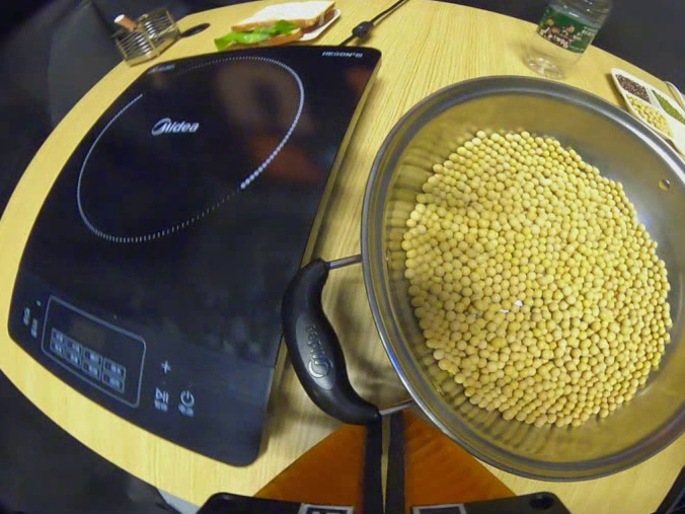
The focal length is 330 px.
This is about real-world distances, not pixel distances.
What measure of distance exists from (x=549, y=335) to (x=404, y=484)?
0.460 ft

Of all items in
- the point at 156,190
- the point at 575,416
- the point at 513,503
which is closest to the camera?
the point at 513,503

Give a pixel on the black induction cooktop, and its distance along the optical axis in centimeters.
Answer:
(189, 215), 17.6 centimeters

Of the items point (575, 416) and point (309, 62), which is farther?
point (309, 62)

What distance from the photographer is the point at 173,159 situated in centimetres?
19.2

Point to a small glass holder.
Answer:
(144,34)

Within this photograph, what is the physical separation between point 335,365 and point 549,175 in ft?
0.677

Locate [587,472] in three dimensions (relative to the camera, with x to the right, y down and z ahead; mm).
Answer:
(120, 123, 89)

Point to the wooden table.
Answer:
(433, 43)

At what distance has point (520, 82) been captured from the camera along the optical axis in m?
0.165

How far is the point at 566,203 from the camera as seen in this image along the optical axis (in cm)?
18.7

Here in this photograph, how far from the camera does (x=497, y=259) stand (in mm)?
178

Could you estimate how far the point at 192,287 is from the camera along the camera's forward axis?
163mm

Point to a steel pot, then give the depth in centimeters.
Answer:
[544, 438], 12.6 centimeters

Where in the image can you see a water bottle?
(575, 12)

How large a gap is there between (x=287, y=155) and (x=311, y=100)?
0.181 feet

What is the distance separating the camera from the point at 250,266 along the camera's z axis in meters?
0.164

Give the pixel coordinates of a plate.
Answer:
[328,21]

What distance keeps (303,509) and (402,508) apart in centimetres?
2.9

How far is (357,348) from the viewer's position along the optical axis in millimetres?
178

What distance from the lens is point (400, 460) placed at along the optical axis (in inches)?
3.65

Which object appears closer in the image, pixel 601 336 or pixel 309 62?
pixel 601 336

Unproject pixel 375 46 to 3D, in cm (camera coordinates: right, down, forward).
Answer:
(2.5, -25.7, 27.2)
